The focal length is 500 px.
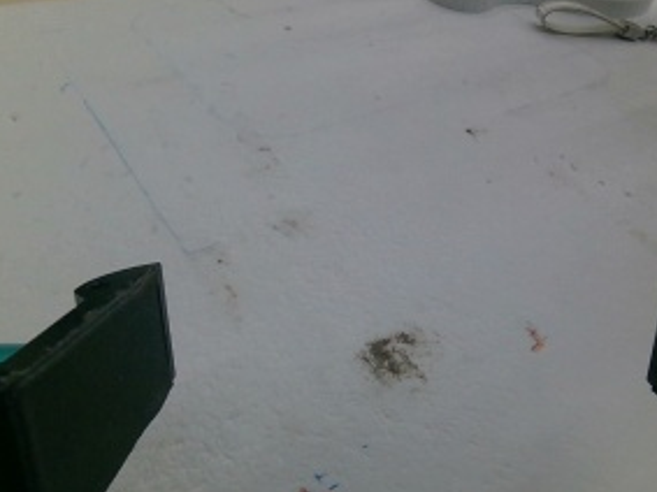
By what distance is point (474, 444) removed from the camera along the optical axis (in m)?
0.15

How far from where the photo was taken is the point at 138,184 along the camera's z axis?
0.23 metres

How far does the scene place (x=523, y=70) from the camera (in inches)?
13.32

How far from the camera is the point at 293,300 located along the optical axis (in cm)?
18.6

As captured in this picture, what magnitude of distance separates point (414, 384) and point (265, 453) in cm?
5.3

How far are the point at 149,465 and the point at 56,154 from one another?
157 mm

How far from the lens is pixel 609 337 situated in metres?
0.18

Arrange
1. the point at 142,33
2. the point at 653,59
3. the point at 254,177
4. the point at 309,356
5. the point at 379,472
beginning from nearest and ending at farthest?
the point at 379,472 → the point at 309,356 → the point at 254,177 → the point at 142,33 → the point at 653,59

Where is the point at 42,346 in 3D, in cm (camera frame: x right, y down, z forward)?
(-3.5, 1.2, 6.3)

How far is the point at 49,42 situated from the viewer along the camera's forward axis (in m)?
0.31

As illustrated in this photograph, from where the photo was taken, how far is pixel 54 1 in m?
0.35

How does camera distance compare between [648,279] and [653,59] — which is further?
[653,59]

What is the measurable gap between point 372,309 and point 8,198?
0.509 feet

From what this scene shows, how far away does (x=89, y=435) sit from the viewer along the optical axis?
6.8 cm

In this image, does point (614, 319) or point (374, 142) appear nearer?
point (614, 319)

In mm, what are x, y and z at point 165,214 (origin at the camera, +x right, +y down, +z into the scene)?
(-67, -13, 213)

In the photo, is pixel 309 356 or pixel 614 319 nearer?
pixel 309 356

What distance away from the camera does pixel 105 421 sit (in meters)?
0.07

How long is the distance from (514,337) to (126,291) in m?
0.14

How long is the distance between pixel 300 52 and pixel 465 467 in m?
0.27

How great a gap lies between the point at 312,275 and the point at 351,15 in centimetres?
26.1

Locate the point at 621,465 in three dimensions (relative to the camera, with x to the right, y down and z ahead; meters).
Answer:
(0.092, 0.069, 0.150)

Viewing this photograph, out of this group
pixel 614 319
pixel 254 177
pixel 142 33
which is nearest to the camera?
pixel 614 319
